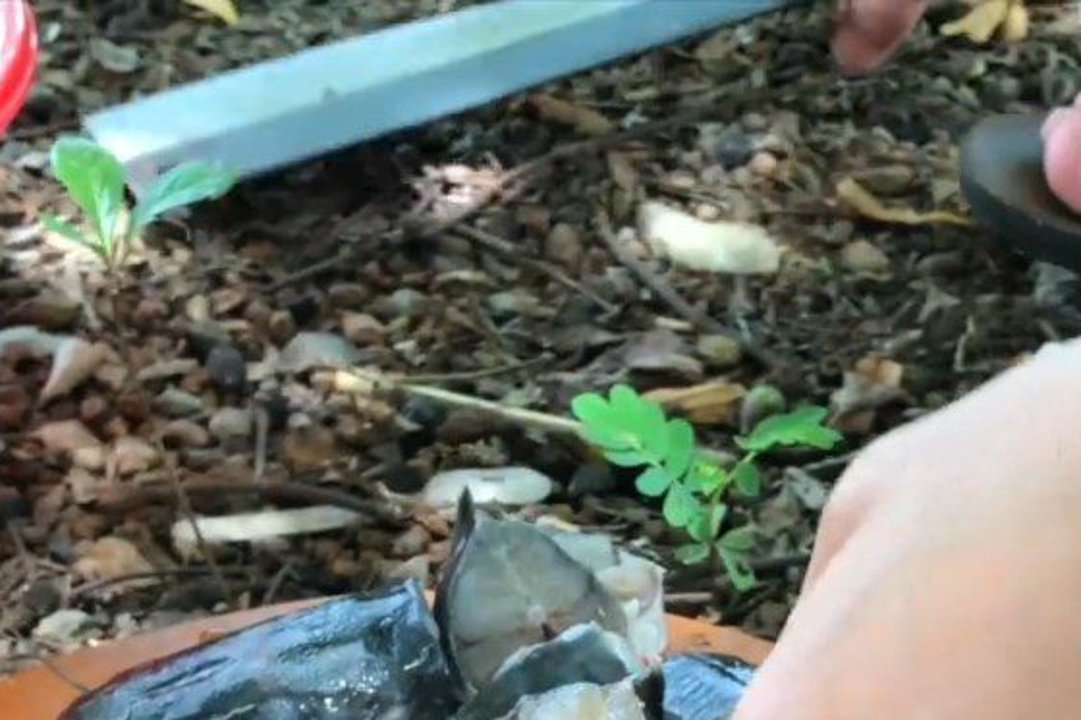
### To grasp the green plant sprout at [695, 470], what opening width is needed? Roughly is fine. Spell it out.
fifty-one millimetres

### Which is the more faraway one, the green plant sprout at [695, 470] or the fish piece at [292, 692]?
the green plant sprout

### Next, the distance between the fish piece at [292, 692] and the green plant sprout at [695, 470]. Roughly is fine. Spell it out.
two hundred five millimetres

